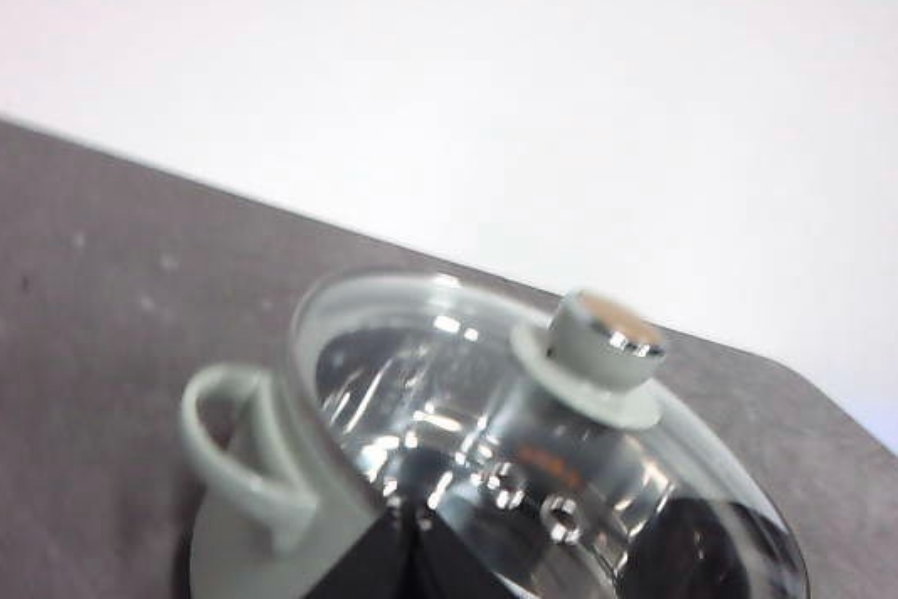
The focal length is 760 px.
Prompt: Determine the axial distance between the fingertips and the lid @ (500,413). Use inches. Format: JSON
Response: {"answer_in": 10.7}

Prompt: Could you work out how far sideways the hand must move to line up with the lid @ (500,413)? Use inches. Format: JSON Positive means right.
Response: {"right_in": 2.0}

